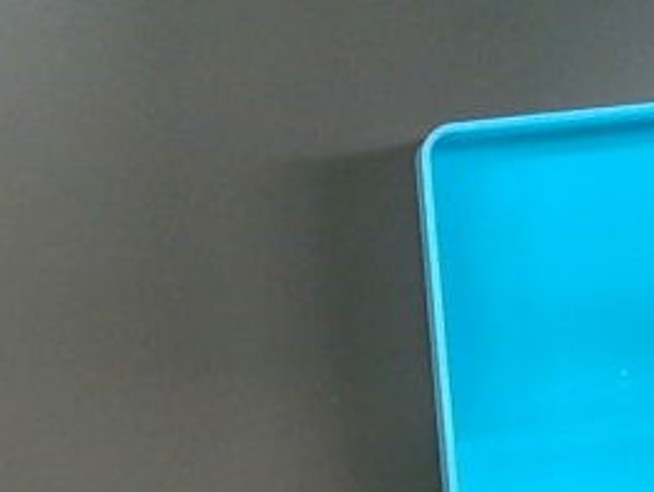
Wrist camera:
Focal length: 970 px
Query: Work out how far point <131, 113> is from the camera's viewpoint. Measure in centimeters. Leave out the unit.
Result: 52.5
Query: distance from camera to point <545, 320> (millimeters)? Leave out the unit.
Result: 549
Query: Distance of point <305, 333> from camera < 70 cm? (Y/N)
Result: Y
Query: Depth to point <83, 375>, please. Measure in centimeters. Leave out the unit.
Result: 54.1
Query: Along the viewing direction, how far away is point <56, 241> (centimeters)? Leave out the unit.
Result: 53.2
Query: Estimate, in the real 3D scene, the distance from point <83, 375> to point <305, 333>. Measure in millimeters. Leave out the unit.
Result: 127
